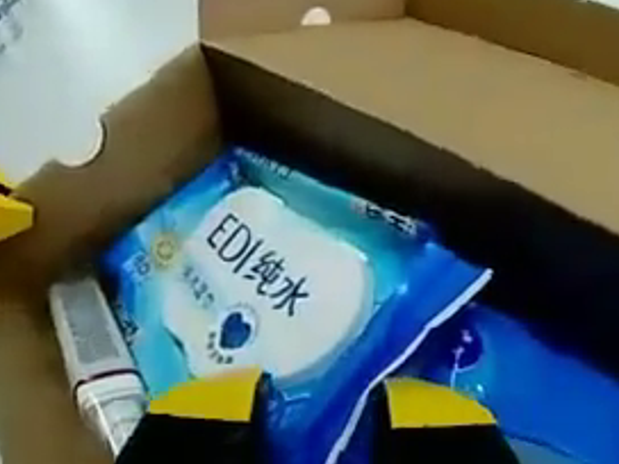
- farther object (point column 438, row 283 | the tube at column 92, row 349): tube at column 92, row 349
- distant one of point column 83, row 371, point column 14, row 83: point column 14, row 83
- the tube at column 92, row 349 / the wipes pack at column 265, row 292 distance (mm): 78
- depth to the wipes pack at column 265, row 292 (mm): 172
- point column 92, row 299 depth from viewpoint (mm): 209
- closer one (point column 415, row 376, point column 194, row 14): point column 415, row 376
